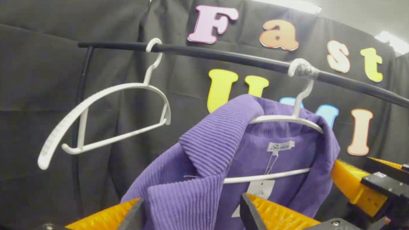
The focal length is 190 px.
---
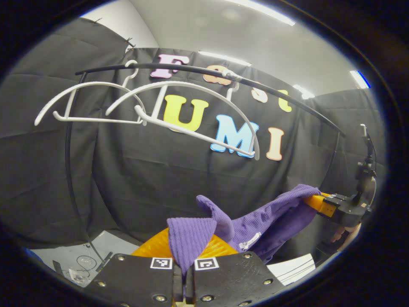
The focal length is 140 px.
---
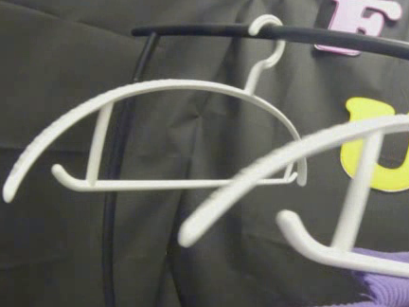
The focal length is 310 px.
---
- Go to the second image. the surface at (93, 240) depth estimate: 27.7 in
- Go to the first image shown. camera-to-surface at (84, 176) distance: 33.7 in
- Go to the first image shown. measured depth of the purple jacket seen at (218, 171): 5.8 in
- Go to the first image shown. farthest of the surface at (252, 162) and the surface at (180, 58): The surface at (180, 58)
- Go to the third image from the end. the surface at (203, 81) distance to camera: 43.1 in
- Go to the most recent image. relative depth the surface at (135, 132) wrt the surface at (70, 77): 7.0 in
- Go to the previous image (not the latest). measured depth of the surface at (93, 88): 26.7 in
